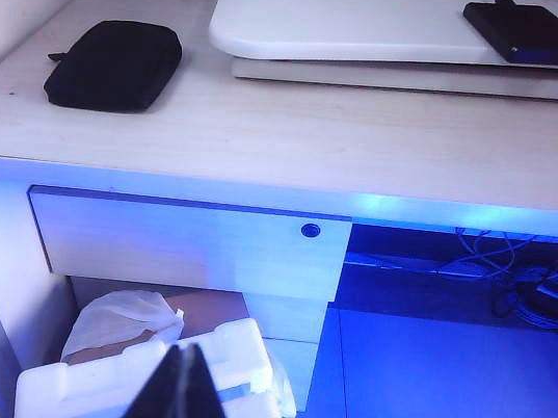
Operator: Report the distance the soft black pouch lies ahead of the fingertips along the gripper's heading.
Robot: Approx. 14.9 in.
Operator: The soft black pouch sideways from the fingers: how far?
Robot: 4.3 in left, approximately.
